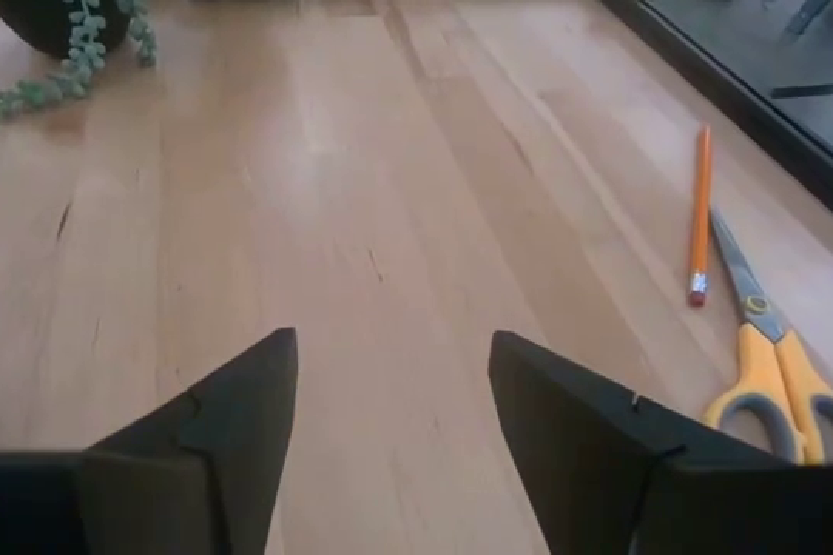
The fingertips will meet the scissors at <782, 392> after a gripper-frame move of 189 millimetres right, 76 millimetres down and 102 millimetres forward.
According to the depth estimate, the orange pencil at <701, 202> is 321 millimetres from the camera.
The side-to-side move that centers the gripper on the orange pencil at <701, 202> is 213 millimetres right.
